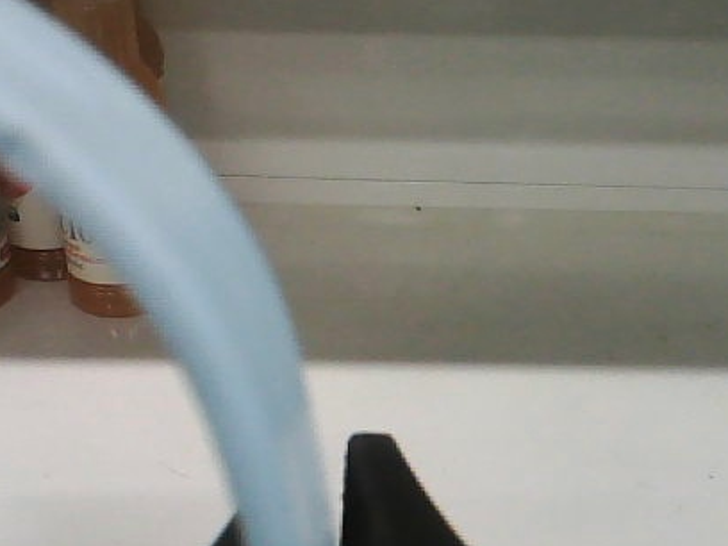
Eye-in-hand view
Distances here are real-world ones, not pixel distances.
Kindly provide the distance between the point at (159, 9) and the point at (311, 225). ~17.4 cm
What's the range from the camera to the point at (238, 8)? Looks like 58.1 cm.
What's the depth to the point at (140, 47)? 46.1 cm, roughly.
Compute the depth of the point at (115, 191) in camera coordinates. 7.6 cm from the camera.
Based on this photo, what's the distance between the point at (115, 191) and the point at (238, 8)? 53.6 cm or so.
Range to the point at (159, 9)? Roughly 57.6 cm from the viewpoint.
What's the range from the camera to the point at (106, 430)? Close to 38.9 cm.
Give me the range from the camera to the point at (332, 223). It's about 58.2 cm away.
